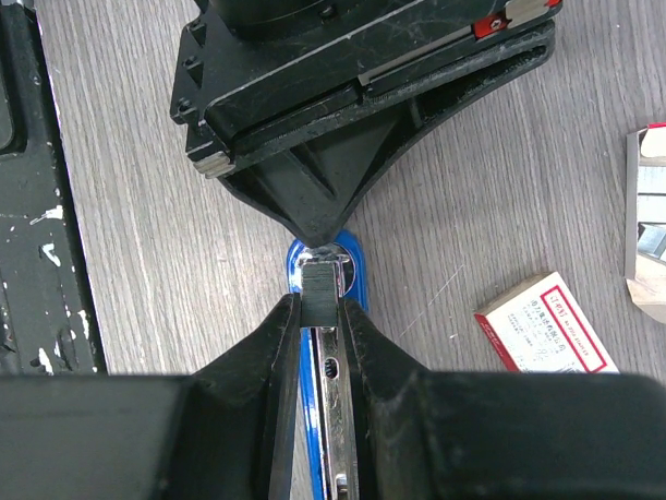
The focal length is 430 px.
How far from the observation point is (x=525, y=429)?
0.032 m

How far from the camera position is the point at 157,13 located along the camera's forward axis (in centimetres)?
20.5

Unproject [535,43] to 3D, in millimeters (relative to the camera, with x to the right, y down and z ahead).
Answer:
(49, -50, 104)

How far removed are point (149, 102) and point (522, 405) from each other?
220 mm

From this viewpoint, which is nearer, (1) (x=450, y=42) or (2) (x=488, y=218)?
(1) (x=450, y=42)

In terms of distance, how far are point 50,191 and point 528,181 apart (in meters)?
0.233

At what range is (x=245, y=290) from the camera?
0.210 m

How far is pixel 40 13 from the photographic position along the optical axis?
0.207m

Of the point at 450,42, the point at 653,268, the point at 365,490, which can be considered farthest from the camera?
the point at 653,268

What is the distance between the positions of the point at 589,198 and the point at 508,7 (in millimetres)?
143

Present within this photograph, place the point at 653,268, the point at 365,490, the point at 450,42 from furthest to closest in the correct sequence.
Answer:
the point at 653,268, the point at 450,42, the point at 365,490

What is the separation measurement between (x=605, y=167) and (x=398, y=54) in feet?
0.511

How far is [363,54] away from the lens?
0.095 metres

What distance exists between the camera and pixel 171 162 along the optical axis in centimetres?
20.8

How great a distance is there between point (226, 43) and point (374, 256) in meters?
0.121

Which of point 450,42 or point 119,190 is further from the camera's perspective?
point 119,190

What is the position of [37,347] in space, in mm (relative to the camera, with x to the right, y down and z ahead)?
(-151, 50, 214)

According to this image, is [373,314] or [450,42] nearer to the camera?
[450,42]

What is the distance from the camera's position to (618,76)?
20.0 centimetres

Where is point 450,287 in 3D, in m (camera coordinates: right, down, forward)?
(0.057, 0.018, 0.207)

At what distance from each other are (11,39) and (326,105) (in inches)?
7.72

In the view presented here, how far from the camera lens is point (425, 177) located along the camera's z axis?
20.5 centimetres

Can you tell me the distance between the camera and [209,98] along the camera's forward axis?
0.330ft
